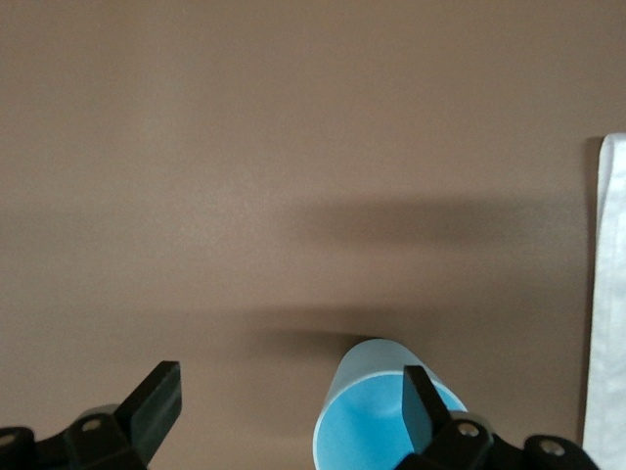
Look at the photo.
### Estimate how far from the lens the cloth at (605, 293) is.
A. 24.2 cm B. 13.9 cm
A

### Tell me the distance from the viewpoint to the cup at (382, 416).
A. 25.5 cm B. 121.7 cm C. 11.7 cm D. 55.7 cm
A

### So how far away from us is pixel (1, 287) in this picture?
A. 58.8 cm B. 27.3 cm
B

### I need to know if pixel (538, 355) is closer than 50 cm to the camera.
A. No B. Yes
B

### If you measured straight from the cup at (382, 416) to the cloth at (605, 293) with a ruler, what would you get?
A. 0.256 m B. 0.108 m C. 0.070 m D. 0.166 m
D

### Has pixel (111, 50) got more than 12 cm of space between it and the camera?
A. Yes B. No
A

